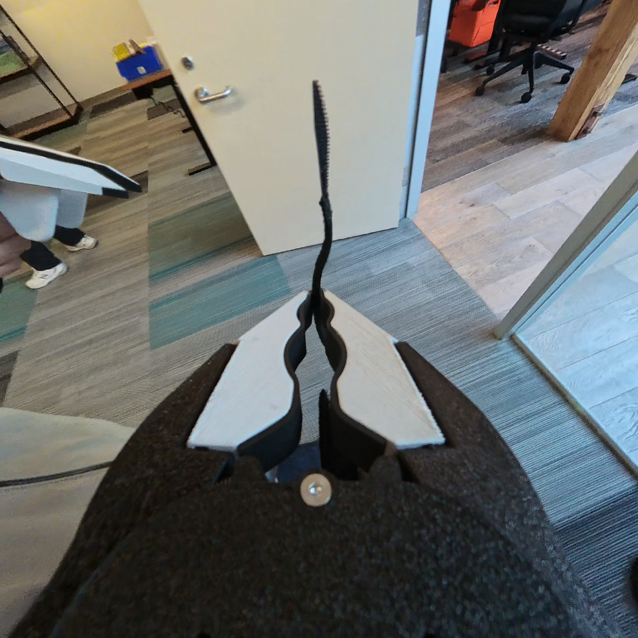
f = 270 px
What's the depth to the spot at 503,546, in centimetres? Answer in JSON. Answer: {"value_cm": 4.4}
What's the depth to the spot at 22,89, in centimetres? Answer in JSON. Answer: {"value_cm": 390.2}
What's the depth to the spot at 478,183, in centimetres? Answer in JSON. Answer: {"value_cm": 178.8}
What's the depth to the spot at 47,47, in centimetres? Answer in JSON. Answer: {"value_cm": 374.2}
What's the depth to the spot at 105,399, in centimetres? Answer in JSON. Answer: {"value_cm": 147.9}
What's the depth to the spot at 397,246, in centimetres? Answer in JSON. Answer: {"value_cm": 165.5}
